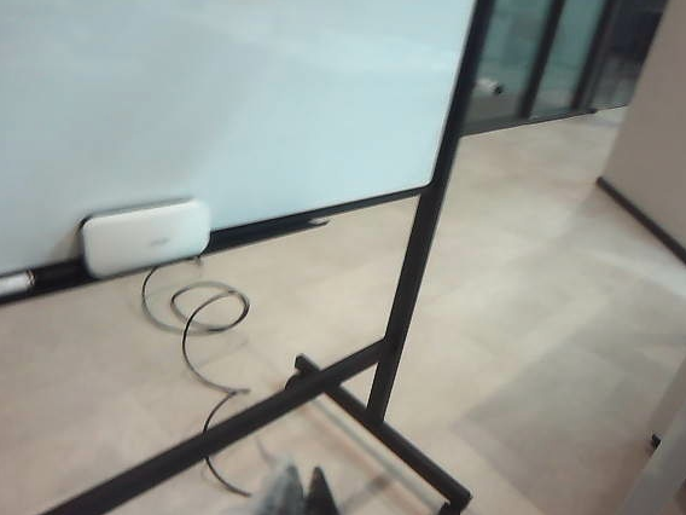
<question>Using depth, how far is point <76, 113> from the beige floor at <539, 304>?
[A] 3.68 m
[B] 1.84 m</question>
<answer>B</answer>
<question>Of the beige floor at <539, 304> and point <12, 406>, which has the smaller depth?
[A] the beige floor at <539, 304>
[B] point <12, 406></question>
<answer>B</answer>
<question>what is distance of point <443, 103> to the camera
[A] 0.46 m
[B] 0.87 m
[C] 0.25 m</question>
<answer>B</answer>
